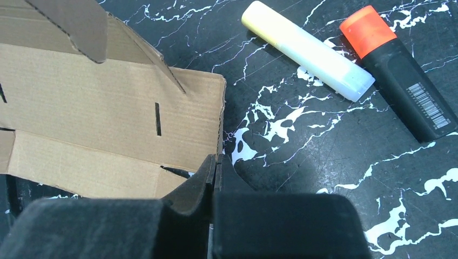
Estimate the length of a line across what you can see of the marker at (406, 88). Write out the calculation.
Actual span ≈ 10.4 cm
Edges: (352, 15), (442, 136)
Apparent span = √((442 − 352)² + (136 − 15)²) = 151 px
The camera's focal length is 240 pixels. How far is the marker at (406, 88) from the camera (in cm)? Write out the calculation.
Distance from the camera = focal length × actual span / apparent span = 240 × 10.4 / 151 = 16.5 cm
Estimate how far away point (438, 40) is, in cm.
17.0
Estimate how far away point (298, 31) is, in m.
0.185
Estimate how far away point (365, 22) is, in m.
0.171
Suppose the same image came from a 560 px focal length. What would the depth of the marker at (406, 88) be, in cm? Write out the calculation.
Distance from the camera = focal length × actual span / apparent span = 560 × 10.4 / 151 = 38.6 cm
